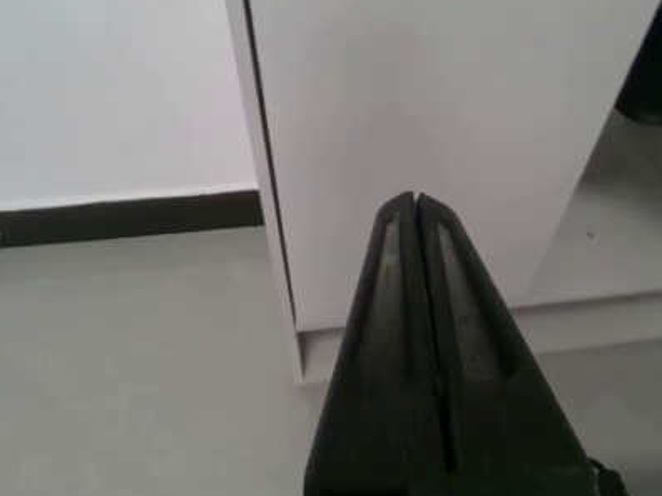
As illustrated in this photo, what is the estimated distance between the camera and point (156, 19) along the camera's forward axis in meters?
0.443

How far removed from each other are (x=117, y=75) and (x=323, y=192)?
0.274 meters

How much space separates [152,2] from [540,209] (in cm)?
33.6

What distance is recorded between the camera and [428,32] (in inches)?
9.37

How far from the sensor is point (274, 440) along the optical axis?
0.491m

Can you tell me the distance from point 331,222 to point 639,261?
303 mm

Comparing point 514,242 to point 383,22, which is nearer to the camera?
point 383,22

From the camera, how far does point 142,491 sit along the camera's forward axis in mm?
473

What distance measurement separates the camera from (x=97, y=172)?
1.812ft

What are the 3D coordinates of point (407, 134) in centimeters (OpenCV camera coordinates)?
(4.0, -6.0, 28.3)

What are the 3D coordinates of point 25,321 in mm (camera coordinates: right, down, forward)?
(-305, 73, 569)

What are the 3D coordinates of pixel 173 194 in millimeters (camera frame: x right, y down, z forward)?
(-163, -56, 577)

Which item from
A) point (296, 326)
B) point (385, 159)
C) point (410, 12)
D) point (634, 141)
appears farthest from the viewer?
point (634, 141)

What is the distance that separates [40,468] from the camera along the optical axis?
0.488m

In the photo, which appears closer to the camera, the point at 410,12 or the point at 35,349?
the point at 410,12

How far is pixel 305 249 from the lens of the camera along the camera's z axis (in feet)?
1.134

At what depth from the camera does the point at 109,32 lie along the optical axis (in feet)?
1.476

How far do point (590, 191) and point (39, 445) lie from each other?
55.7 centimetres

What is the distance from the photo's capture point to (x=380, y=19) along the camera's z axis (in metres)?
0.231

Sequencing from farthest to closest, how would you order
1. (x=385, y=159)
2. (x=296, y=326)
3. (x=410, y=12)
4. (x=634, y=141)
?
(x=634, y=141) → (x=296, y=326) → (x=385, y=159) → (x=410, y=12)

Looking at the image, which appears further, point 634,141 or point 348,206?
point 634,141

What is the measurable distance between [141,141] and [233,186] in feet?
0.324

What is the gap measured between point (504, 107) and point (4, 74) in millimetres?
420
